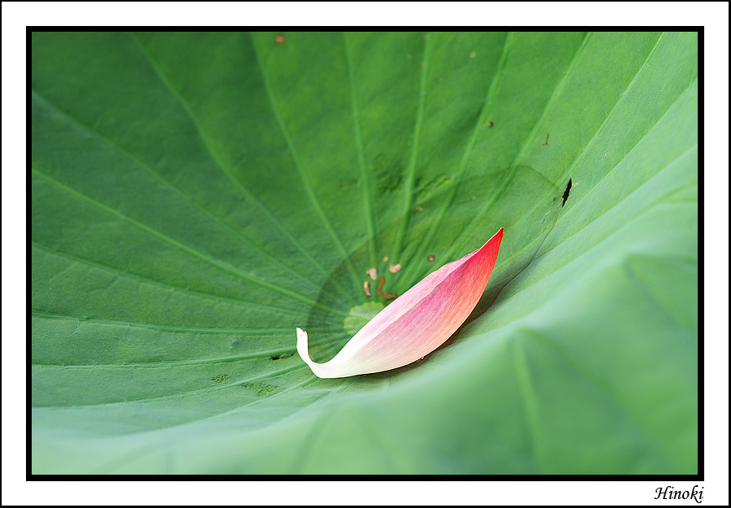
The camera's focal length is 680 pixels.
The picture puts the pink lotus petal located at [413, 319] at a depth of 0.26 meters.
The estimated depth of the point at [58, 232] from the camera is 0.34 meters.
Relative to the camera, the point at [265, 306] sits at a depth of 0.34 meters.
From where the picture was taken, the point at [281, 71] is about 0.36 meters away.
